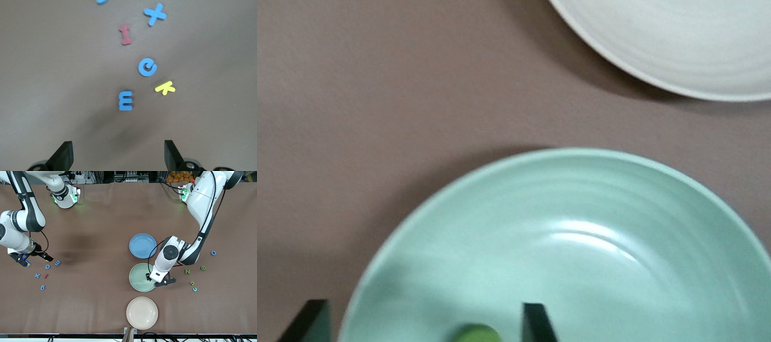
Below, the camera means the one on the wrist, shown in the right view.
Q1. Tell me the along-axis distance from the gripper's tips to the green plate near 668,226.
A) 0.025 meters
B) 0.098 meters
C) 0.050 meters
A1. C

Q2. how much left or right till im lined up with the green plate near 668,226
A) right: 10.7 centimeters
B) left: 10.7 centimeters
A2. A

